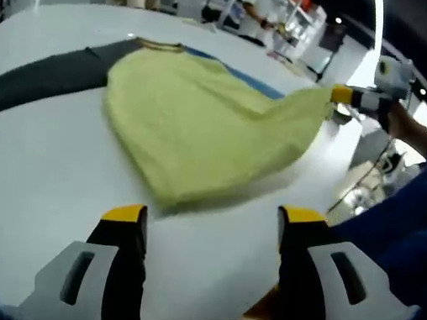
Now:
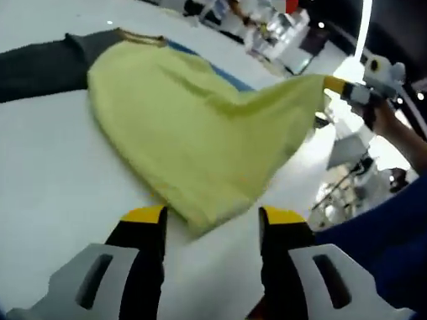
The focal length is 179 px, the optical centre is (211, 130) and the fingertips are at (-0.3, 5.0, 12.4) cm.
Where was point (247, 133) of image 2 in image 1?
[260, 134]
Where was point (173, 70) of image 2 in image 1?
[190, 73]
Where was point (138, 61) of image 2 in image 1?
[155, 66]
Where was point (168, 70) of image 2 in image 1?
[184, 73]
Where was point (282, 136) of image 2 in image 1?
[292, 139]
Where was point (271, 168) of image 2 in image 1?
[281, 167]
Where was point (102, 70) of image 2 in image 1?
[119, 76]
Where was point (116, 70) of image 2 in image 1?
[133, 75]
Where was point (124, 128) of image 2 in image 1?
[137, 129]
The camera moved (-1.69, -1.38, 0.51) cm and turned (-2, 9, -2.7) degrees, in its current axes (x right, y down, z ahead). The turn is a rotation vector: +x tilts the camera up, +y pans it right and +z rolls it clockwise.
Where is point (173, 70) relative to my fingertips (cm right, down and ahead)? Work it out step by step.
Same point in image 1: (190, 73)
Lens distortion: too large to triangulate
Estimated depth: about 31.9 cm
Right of the camera: about -7.2 cm
Down from the camera: about -11.3 cm
From the fingertips = (right, down, depth) - fingertips = (-7.2, -11.3, 31.9) - (-0.3, 5.0, 12.4) = (-6.9, -16.3, 19.5) cm
If I closed now, would that point be between the fingertips? no
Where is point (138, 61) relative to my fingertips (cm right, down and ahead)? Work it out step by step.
Same point in image 1: (155, 66)
Lens distortion: too large to triangulate
Estimated depth: about 27.3 cm
Right of the camera: about -12.6 cm
Down from the camera: about -11.7 cm
From the fingertips = (right, down, depth) - fingertips = (-12.6, -11.7, 27.3) - (-0.3, 5.0, 12.4) = (-12.3, -16.7, 14.9) cm
If I closed now, would that point be between the fingertips? no
